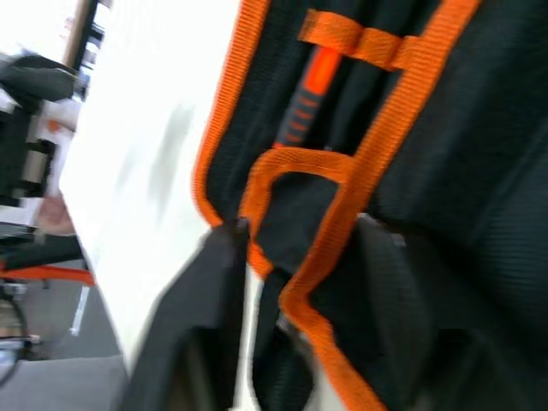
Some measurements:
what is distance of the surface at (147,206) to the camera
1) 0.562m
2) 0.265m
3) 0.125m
2
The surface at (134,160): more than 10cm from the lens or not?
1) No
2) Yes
2
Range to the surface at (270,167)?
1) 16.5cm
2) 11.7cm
2
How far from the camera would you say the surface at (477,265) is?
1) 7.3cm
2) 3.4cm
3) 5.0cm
1
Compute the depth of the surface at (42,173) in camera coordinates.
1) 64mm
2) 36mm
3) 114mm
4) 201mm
4
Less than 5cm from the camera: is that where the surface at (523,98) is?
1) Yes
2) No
2
